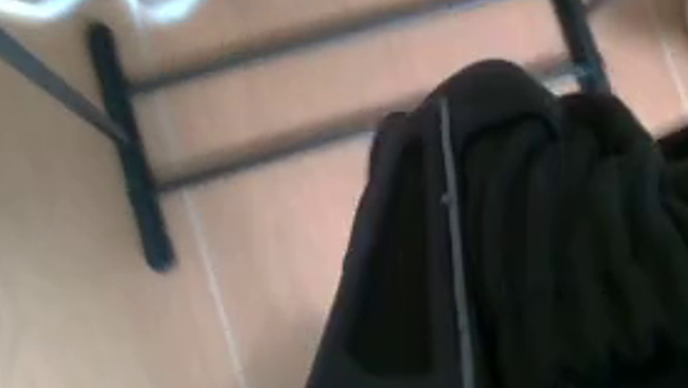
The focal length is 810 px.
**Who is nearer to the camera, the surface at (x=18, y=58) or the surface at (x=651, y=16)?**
The surface at (x=18, y=58)

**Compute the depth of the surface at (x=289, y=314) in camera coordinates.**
1.30 meters

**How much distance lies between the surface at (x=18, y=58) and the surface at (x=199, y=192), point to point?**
0.53 meters

